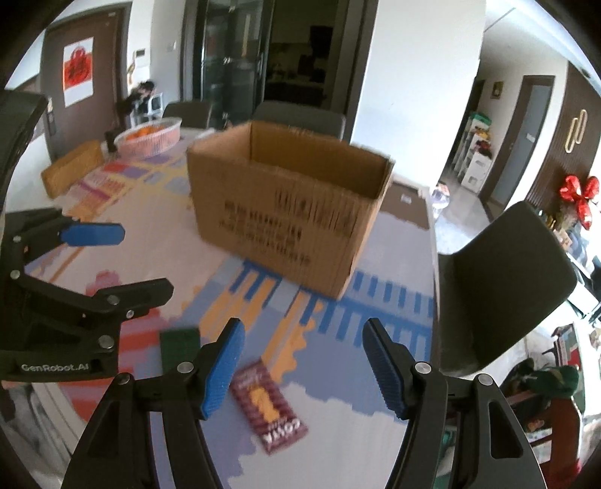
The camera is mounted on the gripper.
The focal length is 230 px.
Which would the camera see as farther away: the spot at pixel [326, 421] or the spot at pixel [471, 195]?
the spot at pixel [471, 195]
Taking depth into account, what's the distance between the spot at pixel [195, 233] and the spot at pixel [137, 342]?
197 millimeters
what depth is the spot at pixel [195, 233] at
348 millimeters
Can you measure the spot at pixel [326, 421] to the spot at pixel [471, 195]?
3546 millimeters
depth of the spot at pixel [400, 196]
522 millimeters
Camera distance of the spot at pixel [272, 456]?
157 millimeters
